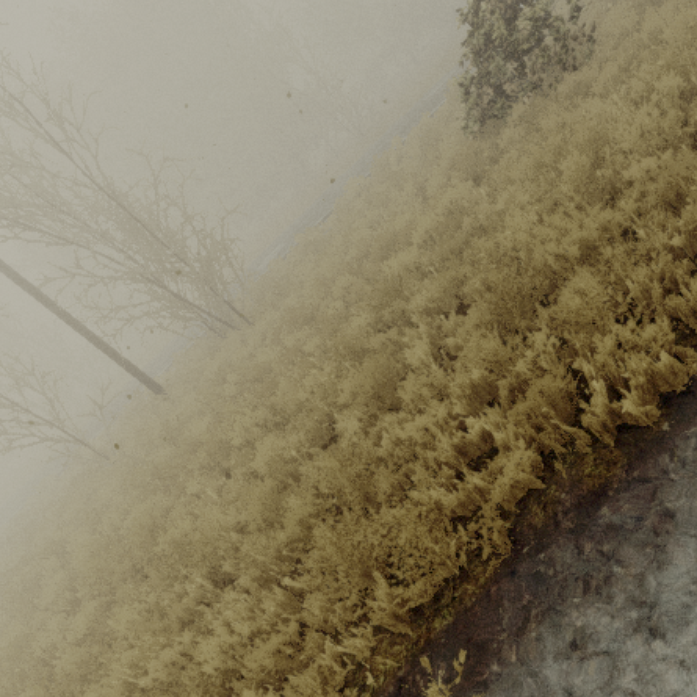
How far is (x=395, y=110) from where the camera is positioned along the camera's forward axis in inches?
1142

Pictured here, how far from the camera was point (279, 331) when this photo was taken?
11.0 m

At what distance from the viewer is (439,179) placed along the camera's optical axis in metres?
10.8

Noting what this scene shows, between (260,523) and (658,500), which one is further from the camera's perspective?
(260,523)

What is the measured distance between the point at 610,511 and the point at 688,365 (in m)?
1.17

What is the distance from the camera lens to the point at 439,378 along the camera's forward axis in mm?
4923

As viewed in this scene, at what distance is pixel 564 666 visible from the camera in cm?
258

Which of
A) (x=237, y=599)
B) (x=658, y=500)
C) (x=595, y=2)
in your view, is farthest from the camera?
(x=595, y=2)

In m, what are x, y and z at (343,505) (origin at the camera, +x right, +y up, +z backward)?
(-0.04, -1.64, -5.05)

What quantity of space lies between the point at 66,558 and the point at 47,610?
1.37 meters

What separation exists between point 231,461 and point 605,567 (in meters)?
5.95

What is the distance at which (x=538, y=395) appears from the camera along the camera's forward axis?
3.59 meters

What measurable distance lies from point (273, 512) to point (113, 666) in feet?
6.90

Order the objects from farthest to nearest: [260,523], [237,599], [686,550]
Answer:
[260,523] → [237,599] → [686,550]

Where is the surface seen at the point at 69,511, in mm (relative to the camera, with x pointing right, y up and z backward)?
(-6816, -4050, -12303)

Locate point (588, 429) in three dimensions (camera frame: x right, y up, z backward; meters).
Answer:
(1.80, -0.62, -3.62)

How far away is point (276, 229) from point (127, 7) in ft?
56.1

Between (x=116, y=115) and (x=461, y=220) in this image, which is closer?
(x=461, y=220)

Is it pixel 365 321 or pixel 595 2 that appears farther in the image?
pixel 595 2

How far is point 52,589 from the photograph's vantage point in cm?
867
